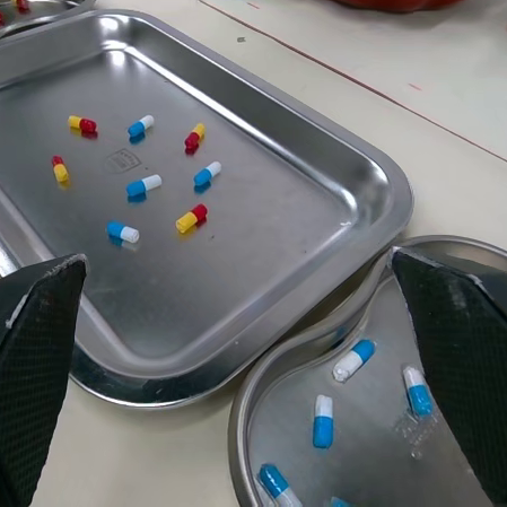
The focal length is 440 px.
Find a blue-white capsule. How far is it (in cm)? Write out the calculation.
Position in the image: (417, 389)
Endpoints: (411, 367), (423, 415)
Apparent size = √((423 − 411)² + (415 − 367)²) = 49 px
True size ≈ 2.0 cm
Distance = focal length × true size / apparent size = 440 × 2.0 / 49 = 18.0 cm
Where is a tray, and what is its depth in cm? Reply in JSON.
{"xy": [390, 461], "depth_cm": 17.0}
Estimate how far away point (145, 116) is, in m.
0.316
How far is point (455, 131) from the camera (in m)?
0.305
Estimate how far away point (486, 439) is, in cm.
7.0
